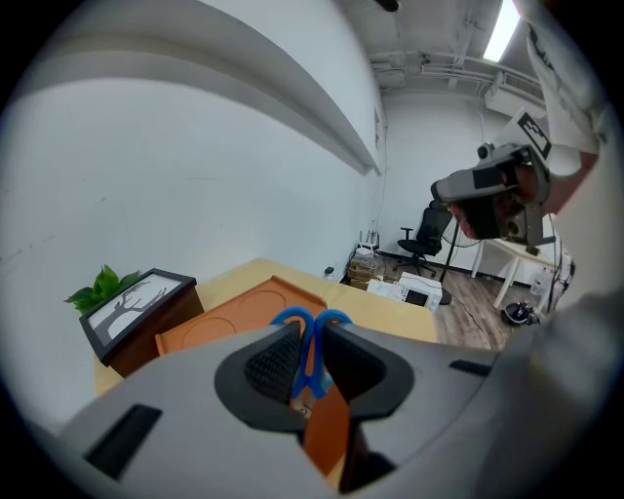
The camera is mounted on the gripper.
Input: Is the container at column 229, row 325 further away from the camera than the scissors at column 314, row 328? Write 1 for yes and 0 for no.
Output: 1
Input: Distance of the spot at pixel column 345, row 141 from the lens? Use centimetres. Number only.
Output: 109.4
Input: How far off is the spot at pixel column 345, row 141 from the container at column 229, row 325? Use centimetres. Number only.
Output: 145.3
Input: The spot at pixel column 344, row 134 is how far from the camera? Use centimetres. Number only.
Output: 93.4
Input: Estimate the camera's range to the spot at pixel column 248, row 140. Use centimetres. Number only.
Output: 43.0
